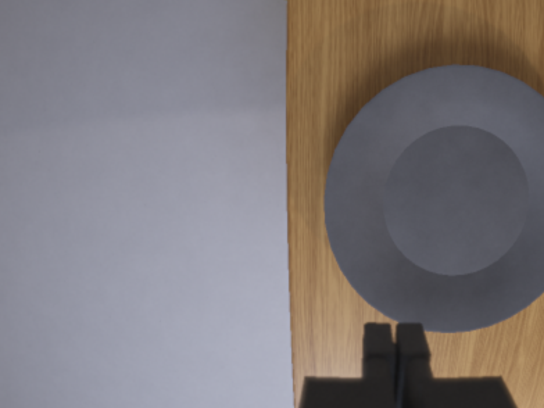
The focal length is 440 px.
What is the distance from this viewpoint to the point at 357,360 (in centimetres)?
38.9

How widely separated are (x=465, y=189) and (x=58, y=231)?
1.126 meters

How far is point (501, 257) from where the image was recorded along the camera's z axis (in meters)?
0.347

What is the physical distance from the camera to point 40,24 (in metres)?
1.047

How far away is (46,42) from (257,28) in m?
0.589

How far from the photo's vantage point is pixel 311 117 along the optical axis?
0.351 metres

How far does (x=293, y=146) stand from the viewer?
35.8 centimetres

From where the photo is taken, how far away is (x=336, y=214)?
0.345 metres

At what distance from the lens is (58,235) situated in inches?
45.70

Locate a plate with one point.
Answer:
[454, 199]

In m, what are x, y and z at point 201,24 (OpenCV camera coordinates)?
(-0.177, -0.432, 0.998)

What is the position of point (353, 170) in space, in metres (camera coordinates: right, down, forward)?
(0.063, -0.027, 0.340)

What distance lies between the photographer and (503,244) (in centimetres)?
34.4

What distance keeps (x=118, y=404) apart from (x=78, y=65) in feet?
3.326
